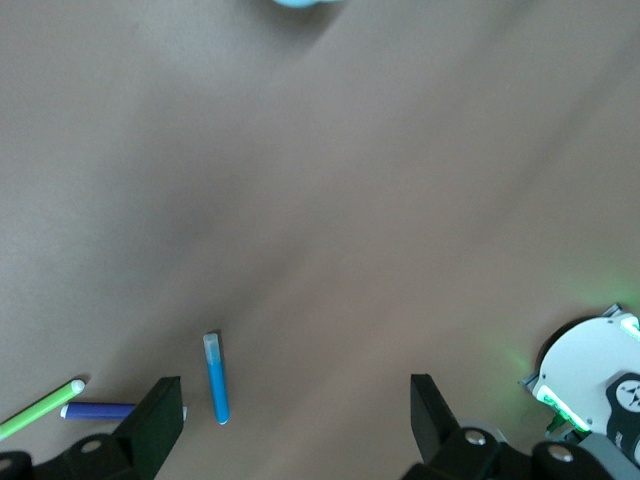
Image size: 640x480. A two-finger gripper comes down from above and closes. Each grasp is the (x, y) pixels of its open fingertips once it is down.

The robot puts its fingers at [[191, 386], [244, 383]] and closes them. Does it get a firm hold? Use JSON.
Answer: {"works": true}

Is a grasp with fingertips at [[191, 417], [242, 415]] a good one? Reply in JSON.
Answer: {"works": false, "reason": "off_balance"}

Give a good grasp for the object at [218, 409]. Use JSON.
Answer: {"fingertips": [[200, 380], [233, 375]]}

